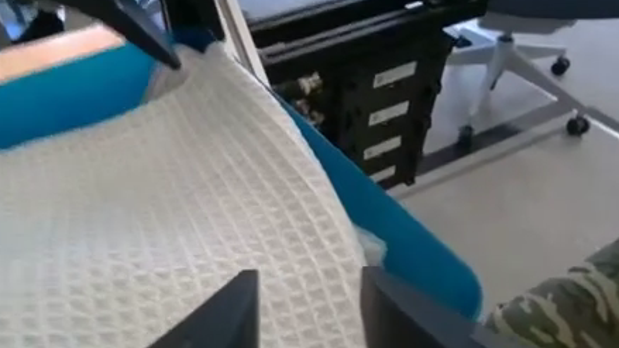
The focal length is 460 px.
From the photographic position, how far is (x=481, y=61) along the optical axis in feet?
5.650

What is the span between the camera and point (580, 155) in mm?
1493

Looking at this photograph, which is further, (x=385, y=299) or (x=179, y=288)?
(x=179, y=288)

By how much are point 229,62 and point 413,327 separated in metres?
0.210

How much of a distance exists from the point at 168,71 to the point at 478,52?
161.6 cm

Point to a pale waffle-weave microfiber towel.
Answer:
[119,245]

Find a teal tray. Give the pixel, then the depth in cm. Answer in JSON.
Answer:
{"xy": [21, 112], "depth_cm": 26.3}

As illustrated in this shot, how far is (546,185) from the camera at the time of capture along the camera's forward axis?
1.396 meters

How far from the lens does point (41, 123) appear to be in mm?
271

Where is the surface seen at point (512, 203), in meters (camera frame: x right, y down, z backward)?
(0.569, 0.087, -1.343)

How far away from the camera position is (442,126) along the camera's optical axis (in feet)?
5.207

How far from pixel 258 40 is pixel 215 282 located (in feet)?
0.923

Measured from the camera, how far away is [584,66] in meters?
1.857

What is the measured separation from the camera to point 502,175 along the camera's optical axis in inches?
56.03

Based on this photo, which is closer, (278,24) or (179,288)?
(179,288)

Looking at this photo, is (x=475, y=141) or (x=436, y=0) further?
(x=475, y=141)

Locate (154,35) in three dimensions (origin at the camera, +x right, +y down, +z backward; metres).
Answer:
(-0.085, -0.075, -0.247)

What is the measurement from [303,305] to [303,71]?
0.922ft

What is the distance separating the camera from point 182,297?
0.187m
